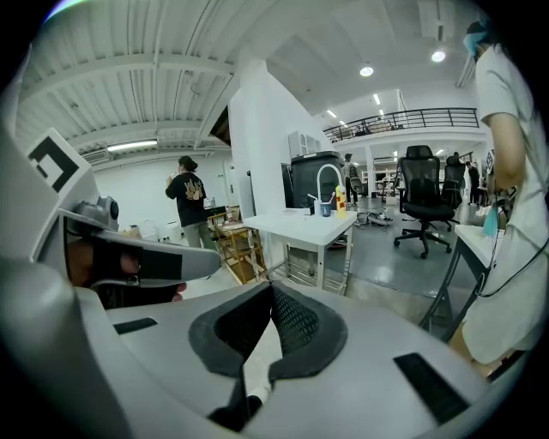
**How far off is pixel (x=165, y=253) from whoever took this picture?**
0.08 m

**I'd like the distance from the camera to pixel (x=179, y=148).**
3.30 m

**How far away does pixel (x=199, y=228) sit from the point where this was shot?**
1.58 m

**What distance separates pixel (x=286, y=100) from the camera?**
2.39 m

